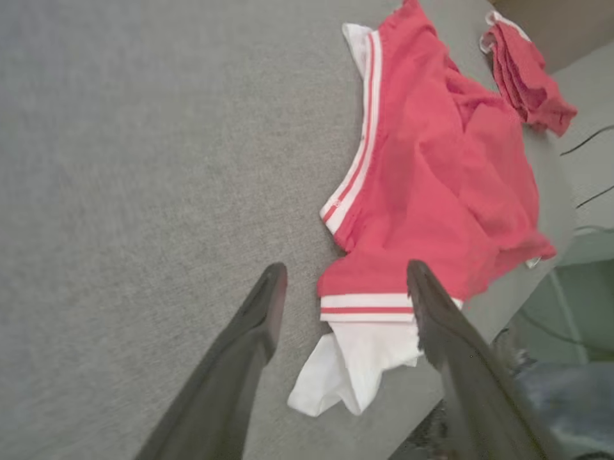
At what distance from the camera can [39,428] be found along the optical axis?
12.5 centimetres

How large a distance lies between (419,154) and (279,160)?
0.289 feet

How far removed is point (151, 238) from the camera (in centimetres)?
15.8

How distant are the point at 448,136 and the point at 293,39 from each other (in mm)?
133

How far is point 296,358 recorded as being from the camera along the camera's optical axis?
0.182 meters

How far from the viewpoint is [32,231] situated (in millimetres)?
138

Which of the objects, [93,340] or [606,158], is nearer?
[93,340]

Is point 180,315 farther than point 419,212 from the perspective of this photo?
No

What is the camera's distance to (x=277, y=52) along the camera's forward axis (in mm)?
223

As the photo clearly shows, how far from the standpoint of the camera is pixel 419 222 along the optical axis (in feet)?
0.601

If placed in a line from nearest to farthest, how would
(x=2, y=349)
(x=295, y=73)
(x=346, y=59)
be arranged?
(x=2, y=349) < (x=295, y=73) < (x=346, y=59)

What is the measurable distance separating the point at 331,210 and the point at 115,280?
120mm

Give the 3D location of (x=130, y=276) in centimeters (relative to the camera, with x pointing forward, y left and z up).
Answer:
(15.1, 8.0, -2.2)

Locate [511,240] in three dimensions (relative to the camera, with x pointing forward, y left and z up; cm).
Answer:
(26.3, -18.6, -0.9)

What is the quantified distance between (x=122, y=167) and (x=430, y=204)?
165mm

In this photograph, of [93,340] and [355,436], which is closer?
[93,340]

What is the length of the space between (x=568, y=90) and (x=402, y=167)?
0.916m

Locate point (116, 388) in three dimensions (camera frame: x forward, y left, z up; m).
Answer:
(0.139, 0.082, -0.069)

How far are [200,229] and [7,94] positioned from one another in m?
0.098

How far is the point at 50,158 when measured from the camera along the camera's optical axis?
14.7cm

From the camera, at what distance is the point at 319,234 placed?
20.4cm

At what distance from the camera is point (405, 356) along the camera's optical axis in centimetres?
17.1

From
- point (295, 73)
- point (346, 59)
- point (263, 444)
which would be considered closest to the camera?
point (263, 444)
